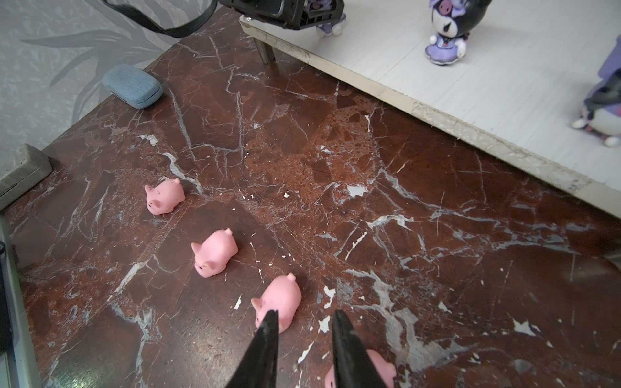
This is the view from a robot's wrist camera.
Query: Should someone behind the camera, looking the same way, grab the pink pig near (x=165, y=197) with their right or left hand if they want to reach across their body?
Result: right
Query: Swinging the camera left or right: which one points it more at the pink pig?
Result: left
